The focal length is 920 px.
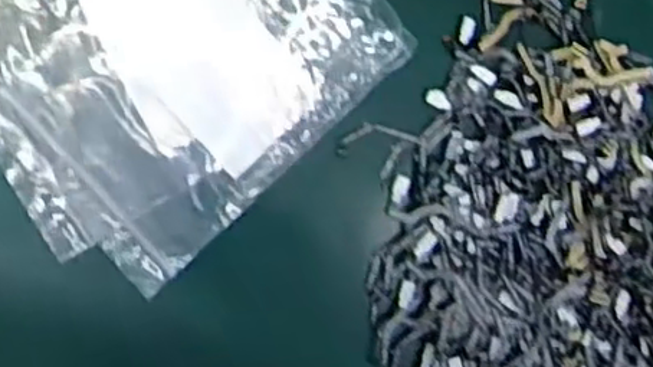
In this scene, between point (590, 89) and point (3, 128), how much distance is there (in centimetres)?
23.9

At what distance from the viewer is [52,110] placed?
0.341 metres

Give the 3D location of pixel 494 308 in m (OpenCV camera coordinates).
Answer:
(0.067, 0.050, 0.384)

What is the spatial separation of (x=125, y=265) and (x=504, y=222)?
0.152 meters

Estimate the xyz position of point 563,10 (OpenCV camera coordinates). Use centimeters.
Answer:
(9.9, -7.3, 39.3)

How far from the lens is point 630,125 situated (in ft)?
1.319

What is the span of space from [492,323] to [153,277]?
0.138 m

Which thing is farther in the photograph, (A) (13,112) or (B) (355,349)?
(B) (355,349)

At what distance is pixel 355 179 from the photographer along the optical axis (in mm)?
382

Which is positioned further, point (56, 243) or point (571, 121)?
point (571, 121)

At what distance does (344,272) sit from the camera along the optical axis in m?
0.387

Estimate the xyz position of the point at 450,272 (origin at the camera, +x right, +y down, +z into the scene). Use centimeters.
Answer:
(5.0, 3.6, 38.4)

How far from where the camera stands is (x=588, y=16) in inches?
15.60

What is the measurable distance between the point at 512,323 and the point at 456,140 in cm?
7.7

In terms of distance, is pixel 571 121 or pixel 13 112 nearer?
pixel 13 112

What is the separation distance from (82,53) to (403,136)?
134 mm

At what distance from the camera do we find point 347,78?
0.365 m

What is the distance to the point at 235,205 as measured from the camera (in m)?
0.367

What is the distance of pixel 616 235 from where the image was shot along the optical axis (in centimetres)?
39.9

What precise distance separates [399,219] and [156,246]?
0.100 m

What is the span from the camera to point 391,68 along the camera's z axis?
37.0 centimetres
